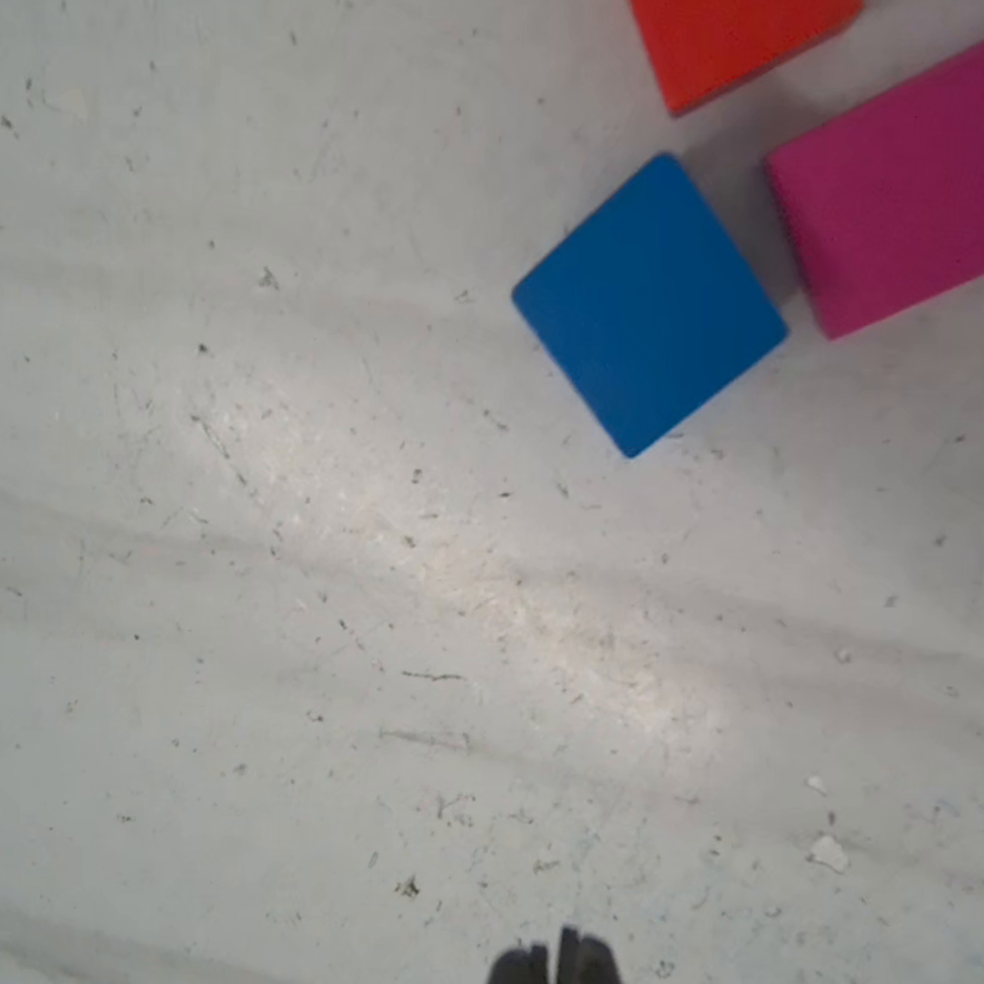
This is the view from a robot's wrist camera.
Width-wise, the blue cube comes in at 0.030 m.
The estimated distance from the bare table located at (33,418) to the blue cube located at (649,305) is 0.136 m.
Between the bare table and the blue cube, the one more in the foreground is the blue cube.
